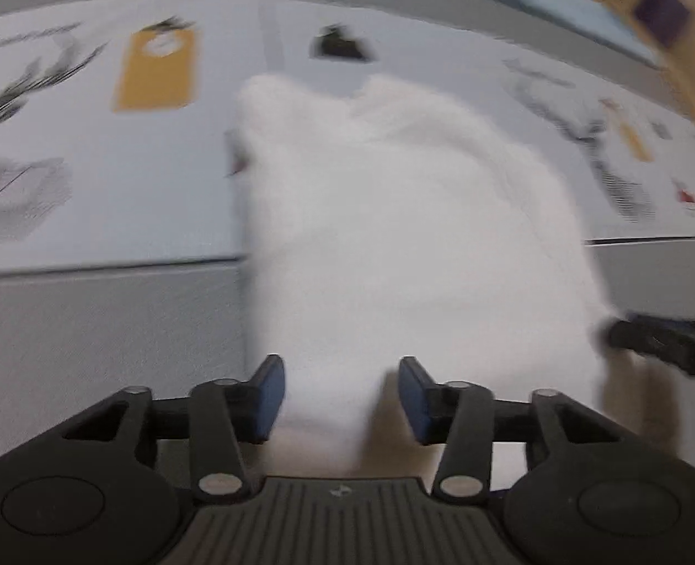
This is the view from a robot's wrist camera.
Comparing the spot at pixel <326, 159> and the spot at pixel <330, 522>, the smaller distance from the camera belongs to the spot at pixel <330, 522>.
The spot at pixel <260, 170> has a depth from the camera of 189 millimetres.
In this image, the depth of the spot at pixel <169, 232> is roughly 215 millimetres.
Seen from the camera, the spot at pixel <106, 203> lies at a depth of 210 millimetres.
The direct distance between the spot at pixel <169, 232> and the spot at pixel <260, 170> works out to 69 millimetres.
